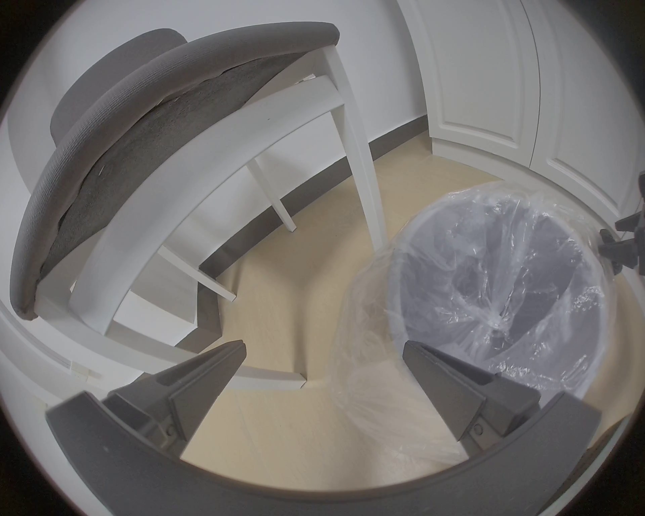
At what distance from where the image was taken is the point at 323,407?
277 mm

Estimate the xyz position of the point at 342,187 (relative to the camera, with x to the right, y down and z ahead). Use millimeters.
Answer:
(85, -291, 692)

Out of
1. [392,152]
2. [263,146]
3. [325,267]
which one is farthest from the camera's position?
[392,152]

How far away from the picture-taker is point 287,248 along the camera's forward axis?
1.958 ft

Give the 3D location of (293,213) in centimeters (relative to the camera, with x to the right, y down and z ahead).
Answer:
(-11.5, -18.3, 69.3)

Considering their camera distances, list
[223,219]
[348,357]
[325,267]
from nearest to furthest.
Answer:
[348,357] < [325,267] < [223,219]

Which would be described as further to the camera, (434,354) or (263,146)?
(263,146)

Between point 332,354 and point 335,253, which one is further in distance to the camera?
point 335,253

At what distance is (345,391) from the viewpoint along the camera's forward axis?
282 mm

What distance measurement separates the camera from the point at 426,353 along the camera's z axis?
0.072 meters

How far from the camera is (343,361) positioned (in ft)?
1.056

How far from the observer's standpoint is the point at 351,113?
6.56 inches

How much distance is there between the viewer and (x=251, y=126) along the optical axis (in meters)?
0.108

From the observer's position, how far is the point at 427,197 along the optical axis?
48.9 centimetres

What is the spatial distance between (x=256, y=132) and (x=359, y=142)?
138mm

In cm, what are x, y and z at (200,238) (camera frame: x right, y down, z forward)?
(-44.6, -7.0, 55.4)

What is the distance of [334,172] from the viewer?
68.0 cm

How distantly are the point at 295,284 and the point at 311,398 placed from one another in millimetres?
292

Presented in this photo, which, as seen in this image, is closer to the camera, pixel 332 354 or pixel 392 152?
pixel 332 354

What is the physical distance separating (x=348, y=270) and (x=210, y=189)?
38.5 cm

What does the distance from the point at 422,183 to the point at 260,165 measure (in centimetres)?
56.5

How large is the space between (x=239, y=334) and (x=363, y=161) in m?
0.527

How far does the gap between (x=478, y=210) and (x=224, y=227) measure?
0.688 m
